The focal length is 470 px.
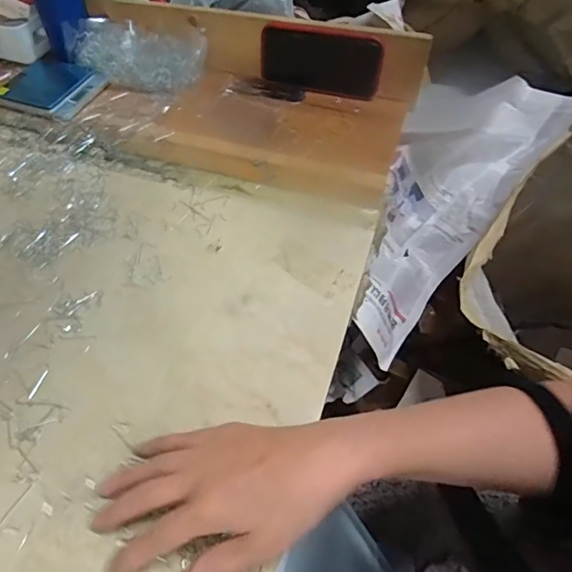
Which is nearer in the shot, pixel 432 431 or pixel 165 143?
pixel 432 431

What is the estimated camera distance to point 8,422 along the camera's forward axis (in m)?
0.357

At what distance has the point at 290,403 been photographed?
37.9cm

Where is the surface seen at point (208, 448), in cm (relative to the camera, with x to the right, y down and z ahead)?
(-5.4, 10.8, 32.5)

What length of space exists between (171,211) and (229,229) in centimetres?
6.9

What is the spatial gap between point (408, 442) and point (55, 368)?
0.907ft

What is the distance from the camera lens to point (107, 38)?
0.594 metres

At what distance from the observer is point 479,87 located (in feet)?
5.906

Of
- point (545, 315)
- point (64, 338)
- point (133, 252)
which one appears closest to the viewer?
point (64, 338)

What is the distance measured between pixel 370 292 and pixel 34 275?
391 mm

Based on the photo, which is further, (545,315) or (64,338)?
(545,315)

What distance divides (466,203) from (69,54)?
606mm

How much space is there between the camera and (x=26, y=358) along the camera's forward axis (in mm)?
388

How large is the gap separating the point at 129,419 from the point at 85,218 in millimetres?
229

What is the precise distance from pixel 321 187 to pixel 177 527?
1.173 ft

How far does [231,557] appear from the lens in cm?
28.5

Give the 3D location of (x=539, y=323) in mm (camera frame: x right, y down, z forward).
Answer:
(510, 70, 1033)

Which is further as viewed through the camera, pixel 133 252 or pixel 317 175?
pixel 317 175

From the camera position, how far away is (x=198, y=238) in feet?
1.548

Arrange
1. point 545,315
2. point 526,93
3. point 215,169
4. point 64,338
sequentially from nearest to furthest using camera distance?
point 64,338 → point 215,169 → point 526,93 → point 545,315

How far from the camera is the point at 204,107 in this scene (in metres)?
0.591

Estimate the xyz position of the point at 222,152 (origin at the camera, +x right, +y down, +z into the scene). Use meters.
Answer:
(-0.077, -0.159, 0.546)

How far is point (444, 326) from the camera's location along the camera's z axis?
0.754 m
